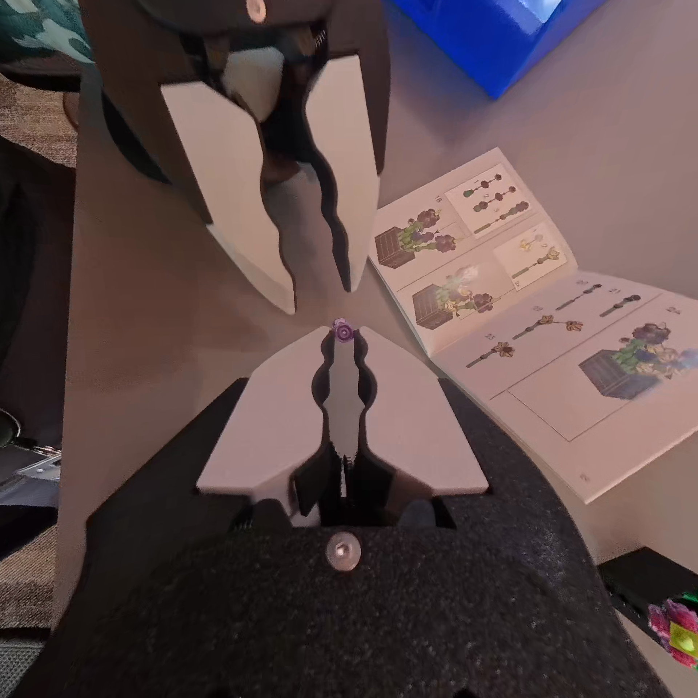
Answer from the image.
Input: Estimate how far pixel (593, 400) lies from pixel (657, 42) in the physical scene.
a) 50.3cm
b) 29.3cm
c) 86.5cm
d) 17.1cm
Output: b) 29.3cm
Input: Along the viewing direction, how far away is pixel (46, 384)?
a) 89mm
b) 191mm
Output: b) 191mm
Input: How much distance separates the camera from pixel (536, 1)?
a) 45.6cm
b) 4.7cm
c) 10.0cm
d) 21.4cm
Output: d) 21.4cm
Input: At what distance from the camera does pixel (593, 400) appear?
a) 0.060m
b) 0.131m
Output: b) 0.131m
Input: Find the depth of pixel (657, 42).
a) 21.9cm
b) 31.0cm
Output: a) 21.9cm
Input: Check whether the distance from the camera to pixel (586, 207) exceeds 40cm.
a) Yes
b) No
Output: b) No
